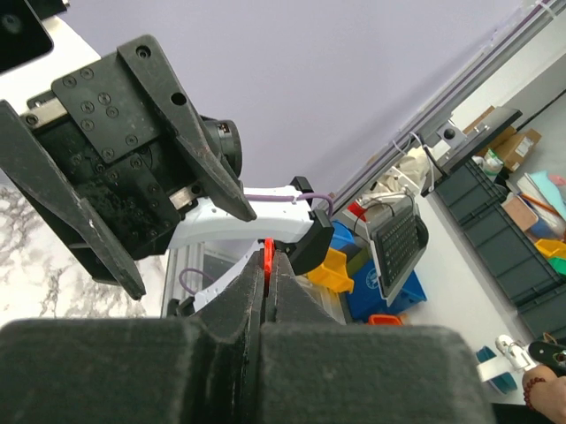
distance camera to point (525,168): 2.42 m.
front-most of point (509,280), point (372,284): Point (509,280).
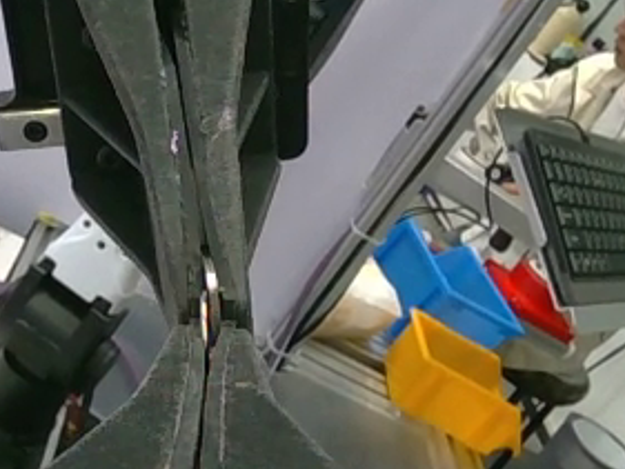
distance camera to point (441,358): 1.12 m.
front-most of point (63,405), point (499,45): Point (63,405).
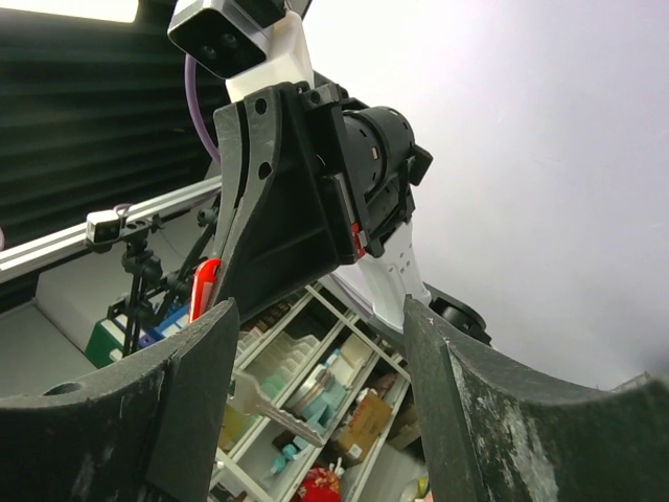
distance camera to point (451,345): 0.10 m.
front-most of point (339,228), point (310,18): Point (339,228).
